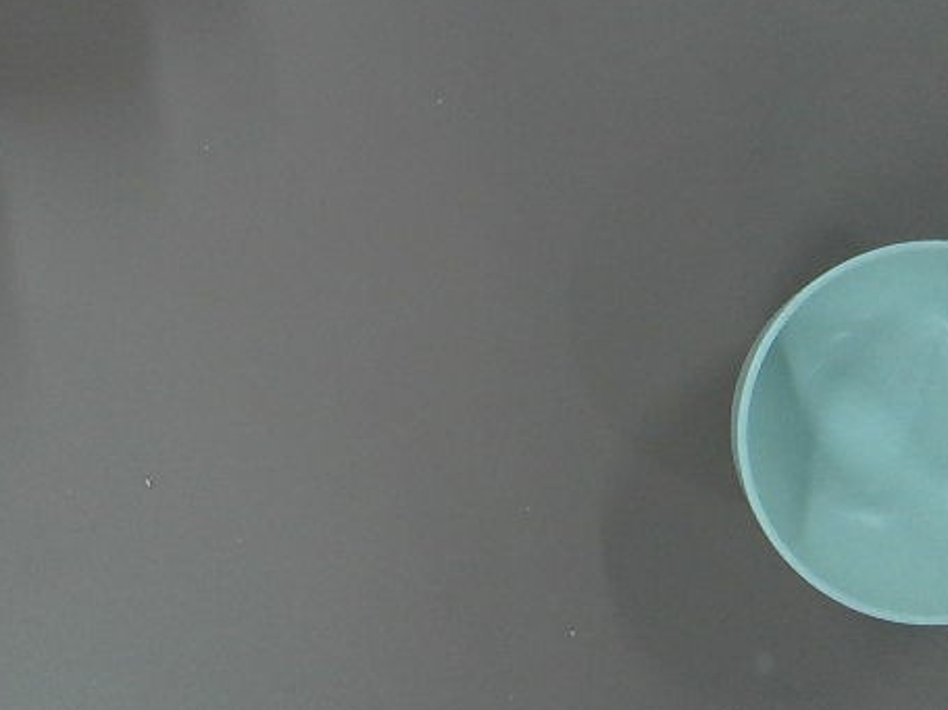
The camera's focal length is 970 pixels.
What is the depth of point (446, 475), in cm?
40.2
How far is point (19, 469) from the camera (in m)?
0.411
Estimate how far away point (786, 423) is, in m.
0.392
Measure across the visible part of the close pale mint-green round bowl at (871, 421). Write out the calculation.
Physical size ≈ 13.0 cm
Edge pixels: (871, 252), (871, 615)
Apparent size = 615 − 252 = 363 px
